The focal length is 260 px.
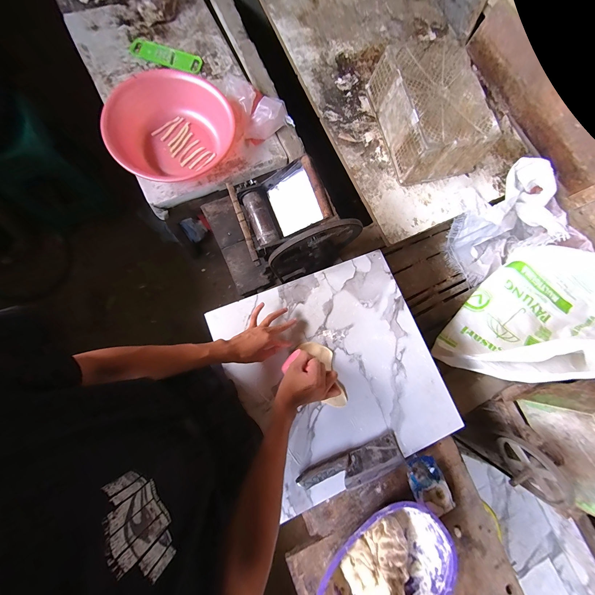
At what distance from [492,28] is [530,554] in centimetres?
261.7

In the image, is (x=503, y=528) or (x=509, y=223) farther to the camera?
(x=503, y=528)

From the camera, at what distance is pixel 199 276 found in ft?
4.852

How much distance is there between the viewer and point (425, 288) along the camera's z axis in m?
1.141

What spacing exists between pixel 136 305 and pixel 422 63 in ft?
5.472

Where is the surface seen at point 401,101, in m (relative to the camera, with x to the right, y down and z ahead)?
(0.369, -0.694, 0.924)

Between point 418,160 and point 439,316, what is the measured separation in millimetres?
628

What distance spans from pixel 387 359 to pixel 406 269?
1.998 feet

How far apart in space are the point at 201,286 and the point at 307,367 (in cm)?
112.0

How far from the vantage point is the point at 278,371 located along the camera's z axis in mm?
630

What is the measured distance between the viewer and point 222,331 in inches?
25.16

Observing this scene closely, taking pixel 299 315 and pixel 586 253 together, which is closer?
pixel 299 315

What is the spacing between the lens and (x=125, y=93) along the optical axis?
35.05 inches

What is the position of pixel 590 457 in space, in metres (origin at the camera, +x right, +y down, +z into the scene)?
(0.790, 0.430, 0.701)

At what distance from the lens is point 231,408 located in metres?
0.534

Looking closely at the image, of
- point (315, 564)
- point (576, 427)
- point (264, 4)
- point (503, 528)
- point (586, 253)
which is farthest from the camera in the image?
point (503, 528)

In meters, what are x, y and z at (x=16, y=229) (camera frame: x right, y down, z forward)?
(-1.408, -0.340, 1.306)

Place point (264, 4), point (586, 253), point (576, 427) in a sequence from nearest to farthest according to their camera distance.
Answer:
1. point (576, 427)
2. point (586, 253)
3. point (264, 4)

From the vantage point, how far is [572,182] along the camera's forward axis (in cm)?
108.5

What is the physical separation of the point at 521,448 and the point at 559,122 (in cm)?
125.6

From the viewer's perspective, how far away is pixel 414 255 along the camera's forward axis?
1154mm

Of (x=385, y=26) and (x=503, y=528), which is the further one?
(x=503, y=528)

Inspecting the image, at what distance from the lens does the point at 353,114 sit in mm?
1063
